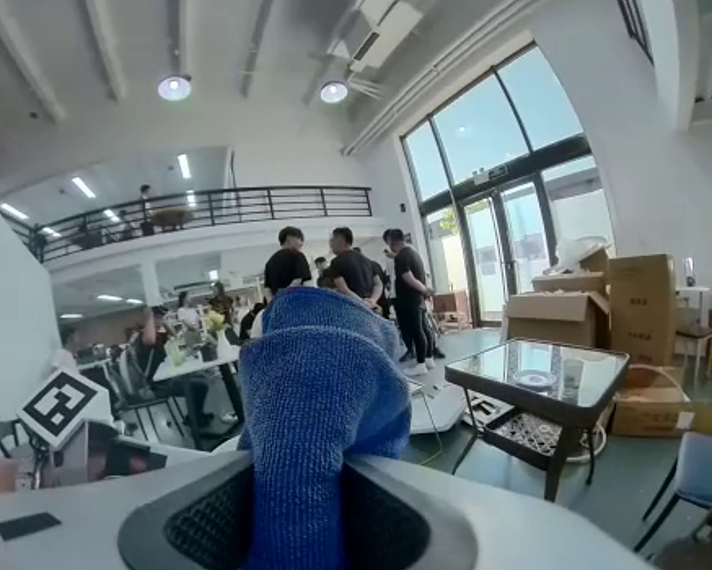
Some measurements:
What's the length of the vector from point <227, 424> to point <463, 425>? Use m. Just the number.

2.01

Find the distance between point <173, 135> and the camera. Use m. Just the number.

4.20

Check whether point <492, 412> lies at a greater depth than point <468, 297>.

No

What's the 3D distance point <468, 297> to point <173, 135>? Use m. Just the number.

7.04

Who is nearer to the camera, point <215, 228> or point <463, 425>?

point <463, 425>

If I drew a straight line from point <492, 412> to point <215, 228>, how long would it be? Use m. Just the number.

4.94

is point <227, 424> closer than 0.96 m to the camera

No

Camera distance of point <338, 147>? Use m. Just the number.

6.20

